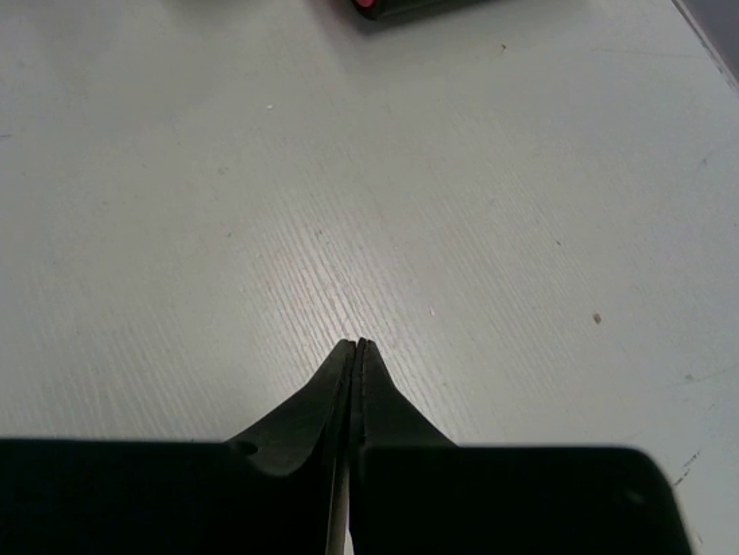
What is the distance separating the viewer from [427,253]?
332 millimetres

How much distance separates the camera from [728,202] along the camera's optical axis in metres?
0.386

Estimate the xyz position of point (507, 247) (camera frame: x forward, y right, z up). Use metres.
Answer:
(0.343, 0.090, 0.019)

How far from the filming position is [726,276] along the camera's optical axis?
36.7 centimetres

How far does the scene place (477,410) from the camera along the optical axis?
0.308m

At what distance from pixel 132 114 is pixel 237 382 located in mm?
176

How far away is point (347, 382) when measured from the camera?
4.35 inches

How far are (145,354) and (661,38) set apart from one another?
448 millimetres

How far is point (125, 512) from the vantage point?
1.21 inches

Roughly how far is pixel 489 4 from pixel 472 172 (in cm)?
14.4

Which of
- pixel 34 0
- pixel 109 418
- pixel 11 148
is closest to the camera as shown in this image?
pixel 109 418

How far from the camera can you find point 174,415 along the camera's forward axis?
28.0 cm

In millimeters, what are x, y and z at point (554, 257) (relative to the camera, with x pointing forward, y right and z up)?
(346, 122, 13)

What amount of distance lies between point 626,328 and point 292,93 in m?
0.268

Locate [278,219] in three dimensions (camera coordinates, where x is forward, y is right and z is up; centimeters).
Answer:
(32.2, -5.5, 3.5)

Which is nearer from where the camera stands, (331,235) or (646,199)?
(331,235)

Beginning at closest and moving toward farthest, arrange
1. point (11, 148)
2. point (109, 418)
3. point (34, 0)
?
point (109, 418), point (11, 148), point (34, 0)

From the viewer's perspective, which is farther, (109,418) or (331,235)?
(331,235)

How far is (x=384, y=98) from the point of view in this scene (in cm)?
35.9

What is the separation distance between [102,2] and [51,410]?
25.7 cm

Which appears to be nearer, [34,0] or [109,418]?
[109,418]

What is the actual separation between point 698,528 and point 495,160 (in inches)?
10.46

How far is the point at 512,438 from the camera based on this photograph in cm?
30.7
